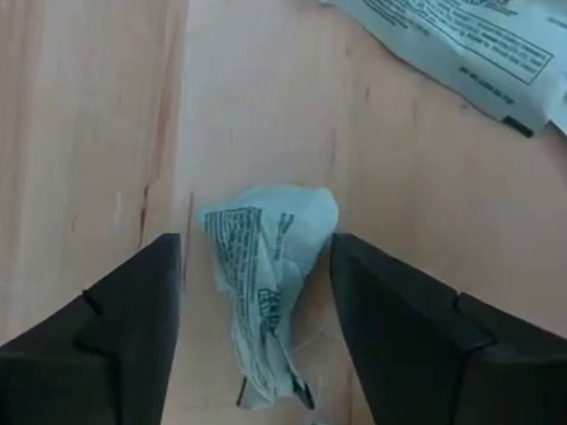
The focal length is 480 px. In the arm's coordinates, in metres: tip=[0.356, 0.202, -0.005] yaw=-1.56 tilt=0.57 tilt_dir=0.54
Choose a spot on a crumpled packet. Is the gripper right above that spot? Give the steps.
Crumpled packet: at (262, 276)
Going straight down, the gripper lands at: (268, 259)
Offset right in the image ≈ -0.001 m
Offset up in the image ≈ -0.004 m
Image right, in the arm's axes = (cos(yaw), sin(yaw)) = (cos(-1.56), sin(-1.56)) = (0.011, -1.000)
Image up, in the arm's axes = (-sin(yaw), cos(yaw)) = (1.000, 0.011)
Move = offset right · image right + offset up · image up = -0.001 · (0.011, -1.000) + (-0.004) · (1.000, 0.011) = (-0.004, 0.001) m
Goal = tip + move = (0.356, 0.202) + (-0.004, 0.001) = (0.352, 0.203) m
Length of the move = √((-0.004)² + 0.001²) = 0.004 m
Lined up (within 0.02 m)? 0.004 < 0.02, so yes
